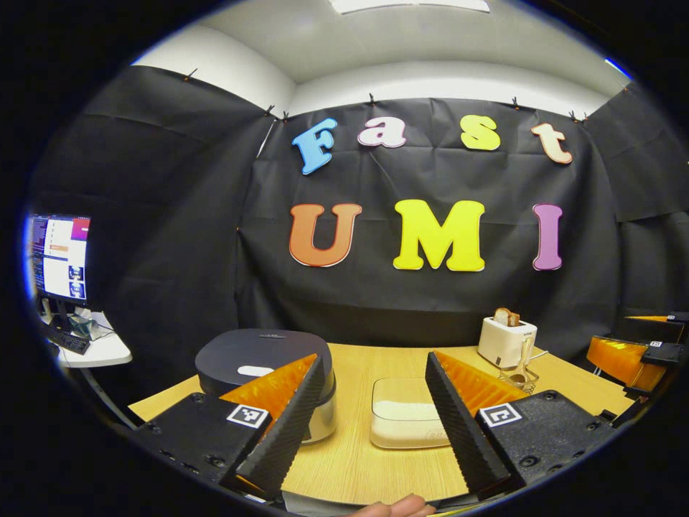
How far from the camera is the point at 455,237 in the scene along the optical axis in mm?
733

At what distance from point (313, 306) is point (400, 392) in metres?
0.549

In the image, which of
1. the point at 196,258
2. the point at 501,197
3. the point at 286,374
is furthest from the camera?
the point at 196,258

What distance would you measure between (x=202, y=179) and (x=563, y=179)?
151.7 cm

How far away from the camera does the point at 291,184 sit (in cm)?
100.7

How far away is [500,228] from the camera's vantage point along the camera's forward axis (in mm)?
669

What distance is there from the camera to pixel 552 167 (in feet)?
1.815

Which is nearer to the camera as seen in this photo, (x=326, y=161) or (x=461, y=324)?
(x=461, y=324)

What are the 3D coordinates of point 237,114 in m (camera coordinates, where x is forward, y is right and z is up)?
(0.865, -0.602, 0.837)

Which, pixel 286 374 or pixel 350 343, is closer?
pixel 286 374

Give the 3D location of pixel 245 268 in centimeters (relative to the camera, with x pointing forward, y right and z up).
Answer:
(99.6, -46.8, -5.0)

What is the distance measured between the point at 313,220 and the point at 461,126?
79.4cm

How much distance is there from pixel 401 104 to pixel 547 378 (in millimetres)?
1369

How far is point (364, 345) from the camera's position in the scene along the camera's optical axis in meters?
0.833

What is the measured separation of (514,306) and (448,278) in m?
0.292

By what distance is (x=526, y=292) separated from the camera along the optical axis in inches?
24.62

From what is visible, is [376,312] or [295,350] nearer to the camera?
[295,350]

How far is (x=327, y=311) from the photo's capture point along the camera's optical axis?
86.8cm

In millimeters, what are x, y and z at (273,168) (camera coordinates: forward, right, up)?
(1034, -372, 509)

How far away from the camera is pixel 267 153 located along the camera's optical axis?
3.479ft

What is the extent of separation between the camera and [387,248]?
0.820m

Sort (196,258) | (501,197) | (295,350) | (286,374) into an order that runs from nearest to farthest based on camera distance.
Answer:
1. (286,374)
2. (295,350)
3. (501,197)
4. (196,258)

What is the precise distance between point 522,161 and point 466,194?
0.322 metres
